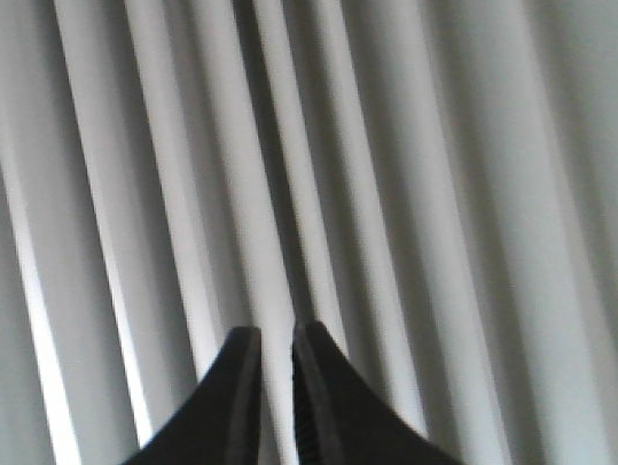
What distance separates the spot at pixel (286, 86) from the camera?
71.8 centimeters.
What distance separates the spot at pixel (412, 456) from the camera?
7.2 centimeters.
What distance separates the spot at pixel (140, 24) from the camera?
71.3 centimeters.
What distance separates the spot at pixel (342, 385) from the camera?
8.8 centimeters.
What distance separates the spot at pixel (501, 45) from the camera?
70.6 centimeters.
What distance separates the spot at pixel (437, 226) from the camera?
72.7 centimeters.
